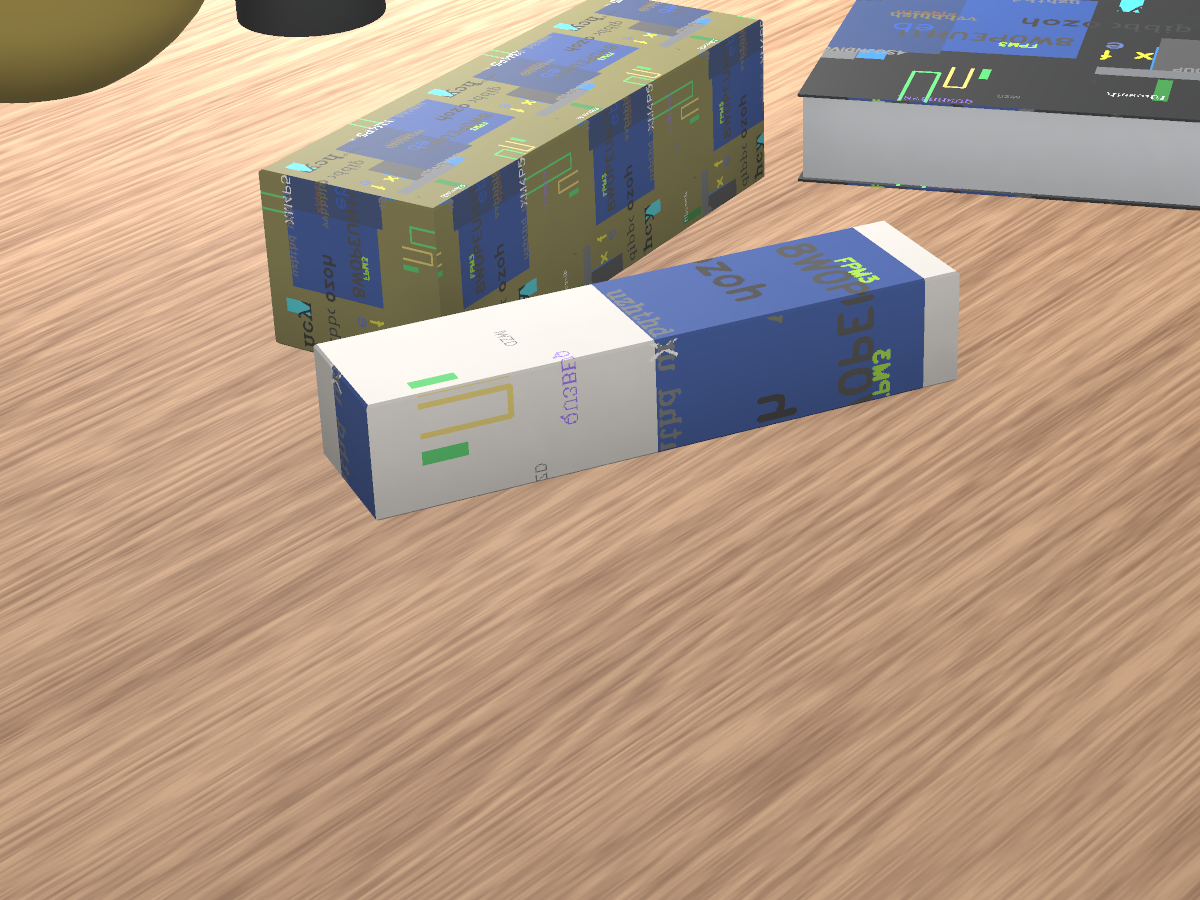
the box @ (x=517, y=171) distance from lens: 86.4 cm.
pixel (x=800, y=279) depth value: 83.2 cm.
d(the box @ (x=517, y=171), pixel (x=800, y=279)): 10.0 cm.
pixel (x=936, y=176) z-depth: 98.6 cm.
